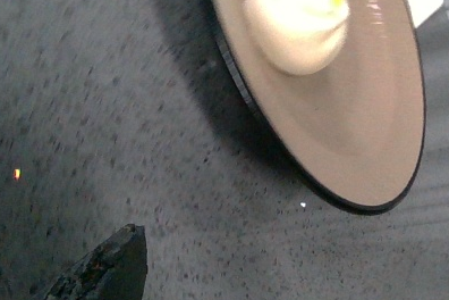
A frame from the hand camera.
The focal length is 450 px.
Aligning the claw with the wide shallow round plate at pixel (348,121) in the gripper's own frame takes 0.030 m right and 0.058 m down.
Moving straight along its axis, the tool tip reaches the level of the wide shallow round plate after 0.166 m.
